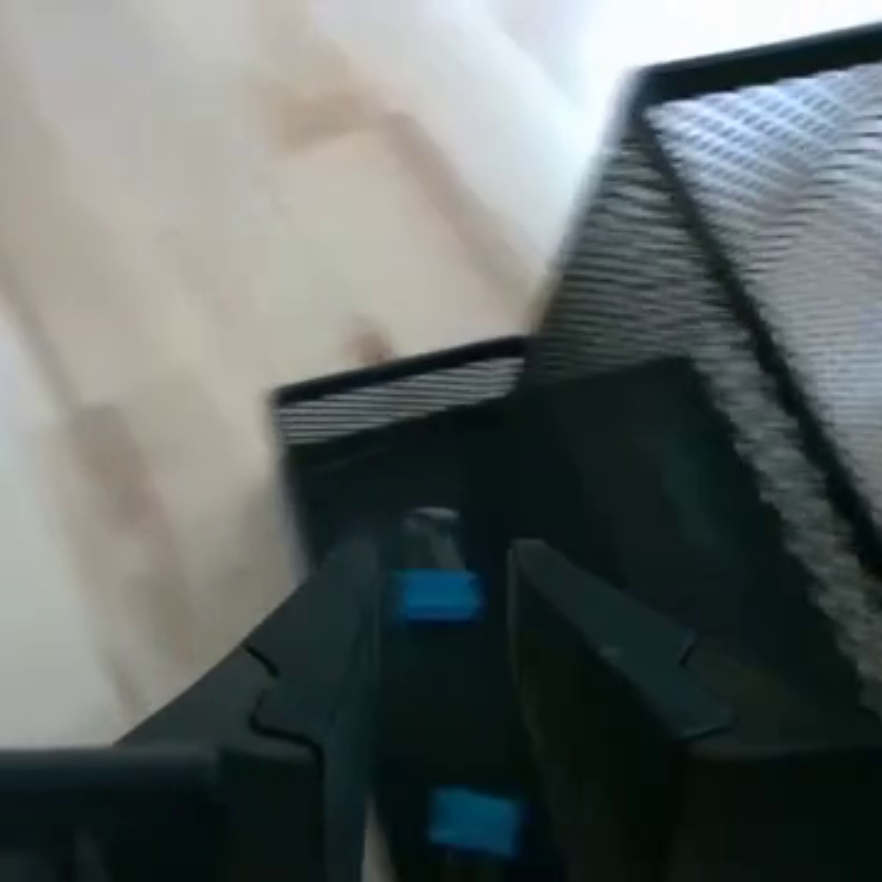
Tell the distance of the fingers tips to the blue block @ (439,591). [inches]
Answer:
2.4 inches
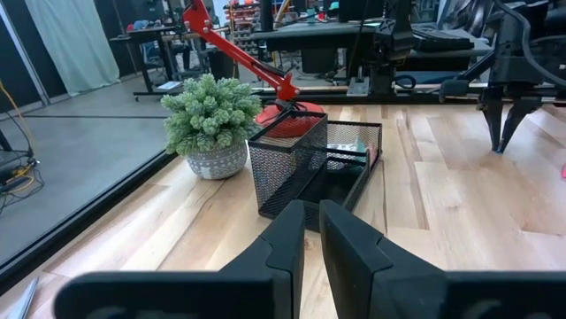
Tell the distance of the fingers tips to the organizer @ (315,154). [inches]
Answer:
9.8 inches
